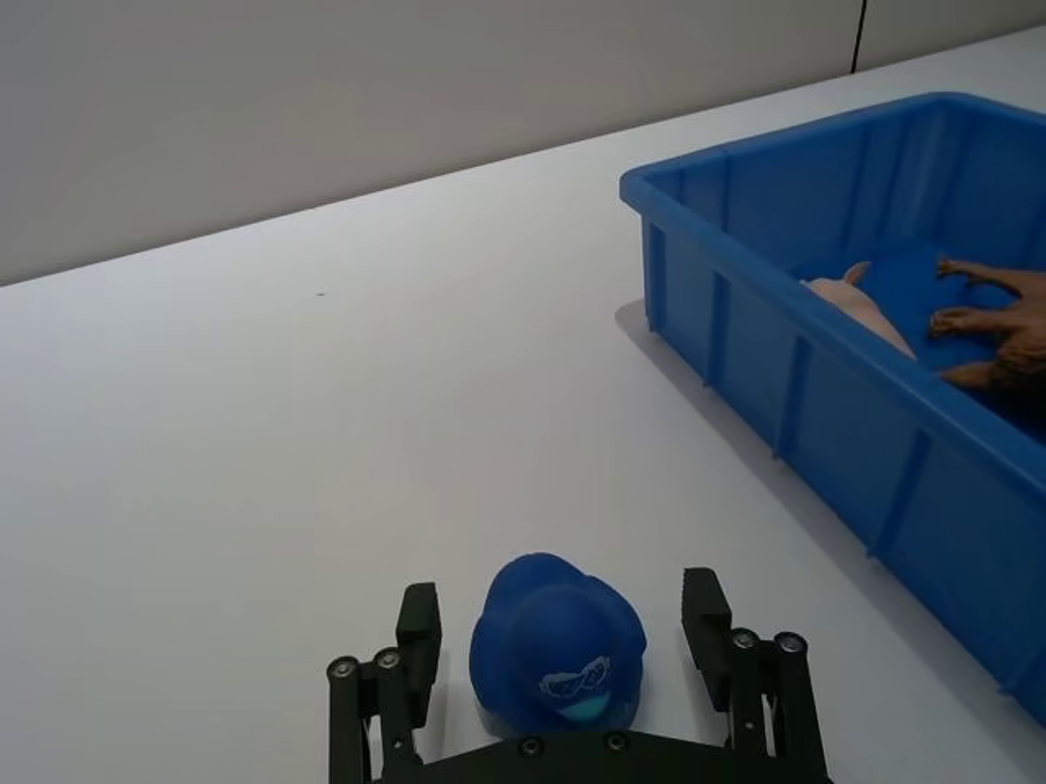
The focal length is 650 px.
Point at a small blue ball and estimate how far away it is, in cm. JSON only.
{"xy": [556, 642], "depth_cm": 13.8}
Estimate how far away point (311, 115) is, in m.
0.44
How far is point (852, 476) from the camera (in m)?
0.19
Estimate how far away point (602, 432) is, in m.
0.25
